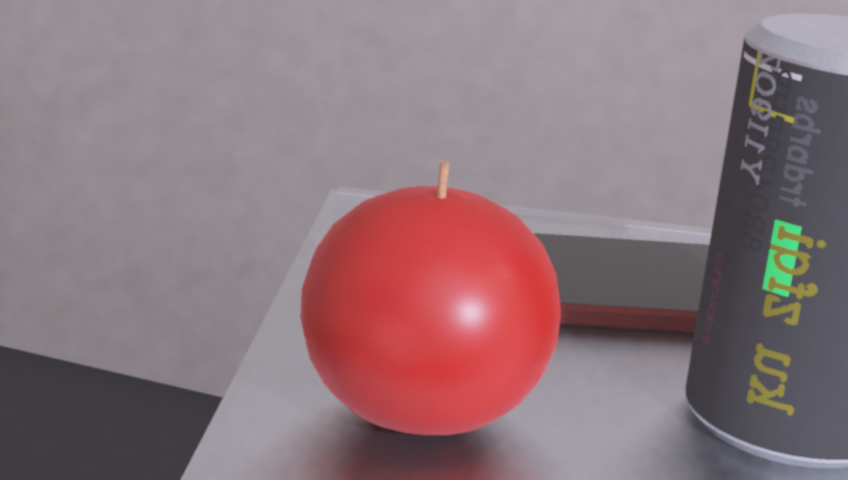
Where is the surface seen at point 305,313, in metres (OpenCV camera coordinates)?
(-0.033, 0.021, 0.397)

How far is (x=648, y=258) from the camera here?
54.2cm

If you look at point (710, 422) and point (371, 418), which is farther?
point (710, 422)

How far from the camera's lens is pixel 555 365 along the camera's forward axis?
1.519ft

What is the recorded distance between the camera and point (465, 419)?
38.9 cm

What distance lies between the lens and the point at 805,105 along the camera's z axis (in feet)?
1.24

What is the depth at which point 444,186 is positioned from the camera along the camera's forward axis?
0.40 metres

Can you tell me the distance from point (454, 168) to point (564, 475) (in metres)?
2.50

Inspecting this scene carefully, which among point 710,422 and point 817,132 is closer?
point 817,132

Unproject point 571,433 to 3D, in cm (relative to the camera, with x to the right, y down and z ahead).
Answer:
(4.4, 5.8, 41.9)

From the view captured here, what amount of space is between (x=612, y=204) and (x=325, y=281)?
2.45m

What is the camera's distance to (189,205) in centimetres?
310.5

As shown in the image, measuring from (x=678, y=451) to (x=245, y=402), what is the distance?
129 millimetres

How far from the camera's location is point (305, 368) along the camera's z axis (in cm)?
44.5

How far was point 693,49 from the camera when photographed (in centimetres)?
266.1

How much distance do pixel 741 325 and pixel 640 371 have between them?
6.5 centimetres

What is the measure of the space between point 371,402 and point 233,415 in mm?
49

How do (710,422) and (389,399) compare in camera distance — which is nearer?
(389,399)

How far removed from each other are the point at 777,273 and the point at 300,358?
0.15m

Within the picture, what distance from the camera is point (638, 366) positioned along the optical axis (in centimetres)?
46.8

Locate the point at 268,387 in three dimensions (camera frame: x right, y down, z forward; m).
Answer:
(-0.047, 0.045, 0.431)
